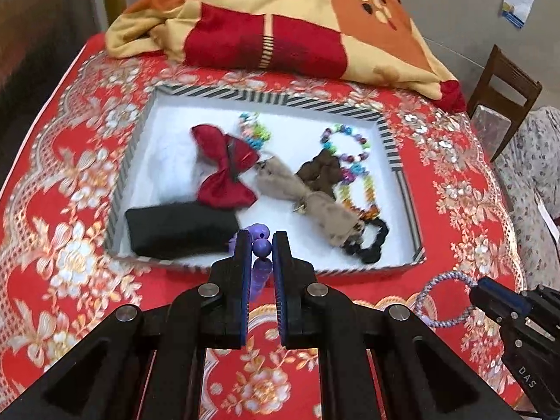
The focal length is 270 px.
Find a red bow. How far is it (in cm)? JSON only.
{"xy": [221, 191], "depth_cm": 26.1}
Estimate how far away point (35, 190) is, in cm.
25.2
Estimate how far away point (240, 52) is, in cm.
38.9
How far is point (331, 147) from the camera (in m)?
0.34
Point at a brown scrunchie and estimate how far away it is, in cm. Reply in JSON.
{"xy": [319, 173], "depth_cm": 30.5}
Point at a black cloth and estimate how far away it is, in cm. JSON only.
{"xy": [166, 232], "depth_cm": 22.6}
